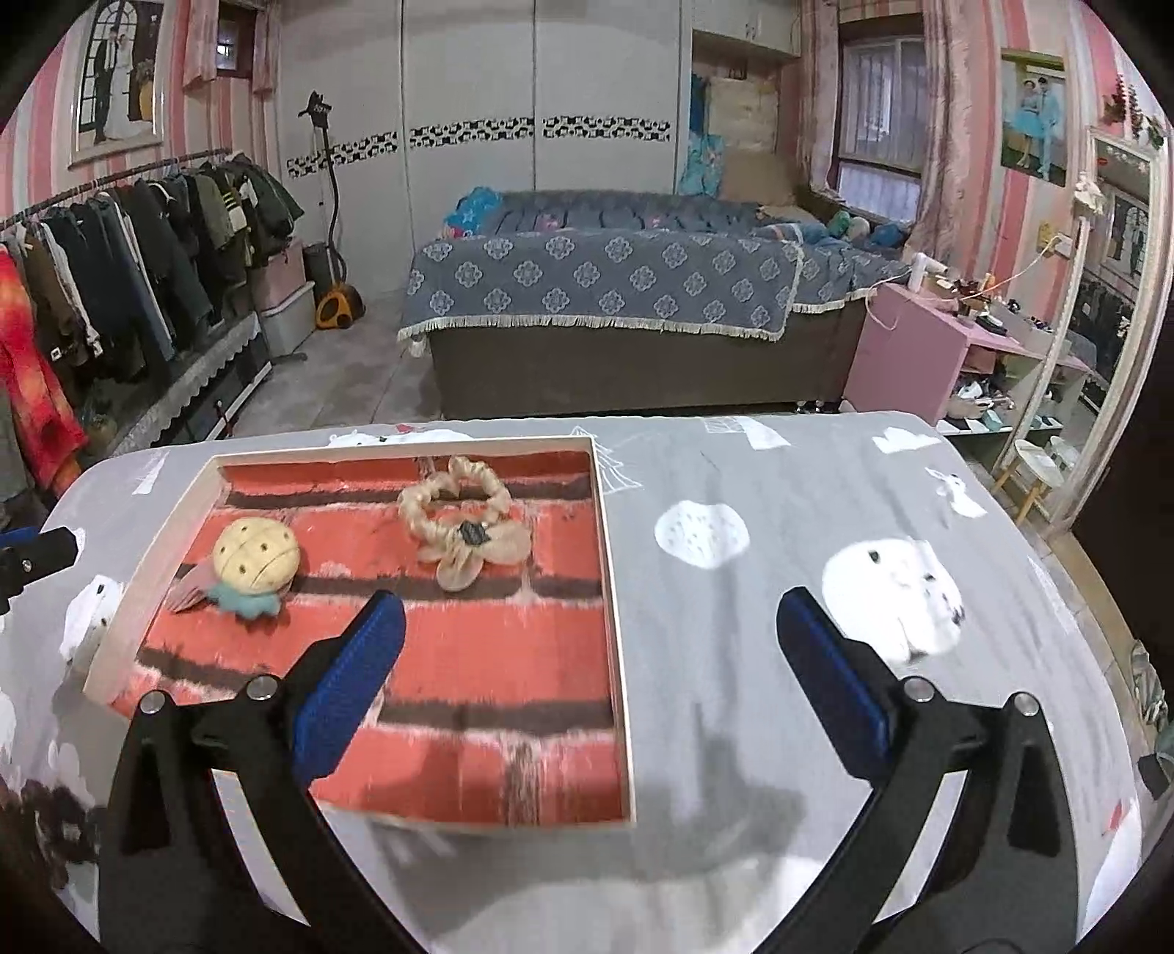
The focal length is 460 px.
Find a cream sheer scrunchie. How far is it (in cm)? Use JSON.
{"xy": [462, 548], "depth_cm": 25.1}
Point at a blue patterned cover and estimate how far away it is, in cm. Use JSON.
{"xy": [679, 273], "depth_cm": 136.2}
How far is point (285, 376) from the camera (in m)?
2.158
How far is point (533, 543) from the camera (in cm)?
28.0
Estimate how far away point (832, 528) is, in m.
0.278
